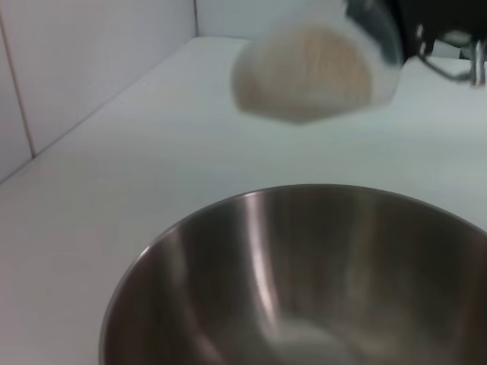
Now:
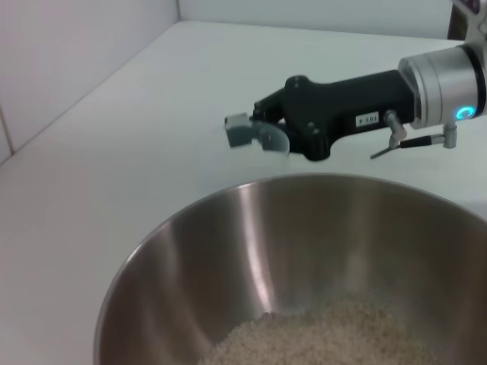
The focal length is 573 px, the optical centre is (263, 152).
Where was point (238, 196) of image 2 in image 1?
[244, 204]
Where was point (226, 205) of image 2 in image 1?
[232, 212]
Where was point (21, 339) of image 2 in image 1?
[31, 335]
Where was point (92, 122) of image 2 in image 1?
[108, 130]
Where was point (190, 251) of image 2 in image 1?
[196, 256]
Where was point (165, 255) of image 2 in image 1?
[172, 258]
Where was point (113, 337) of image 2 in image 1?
[119, 334]
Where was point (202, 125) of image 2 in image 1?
[214, 136]
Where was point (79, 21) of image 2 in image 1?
[100, 32]
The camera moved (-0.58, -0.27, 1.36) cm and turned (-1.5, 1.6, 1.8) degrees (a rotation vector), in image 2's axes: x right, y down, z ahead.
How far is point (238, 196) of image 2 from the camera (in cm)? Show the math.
Same point in image 1: (244, 204)
Lens distortion: small
Without the rotation = (244, 204) rotated by (1.5, -1.6, -1.8) degrees = (229, 190)
Parallax in x = 229 − 238 = -9 px, too small to triangulate
Depth by eye ≈ 39.9 cm
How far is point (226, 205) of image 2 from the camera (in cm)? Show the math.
Same point in image 1: (232, 212)
Lens distortion: small
Without the rotation = (232, 212) rotated by (1.5, -1.6, -1.8) degrees = (218, 198)
Parallax in x = 218 − 226 = -8 px, too small to triangulate
Depth by eye ≈ 39.4 cm
